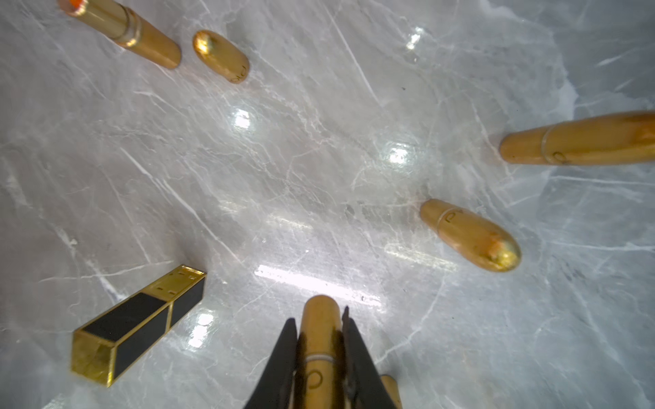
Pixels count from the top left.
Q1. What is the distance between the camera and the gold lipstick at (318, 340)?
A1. about 8.2 cm

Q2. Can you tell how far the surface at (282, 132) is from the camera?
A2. about 15.8 cm

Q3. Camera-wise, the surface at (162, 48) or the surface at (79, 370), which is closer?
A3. the surface at (79, 370)

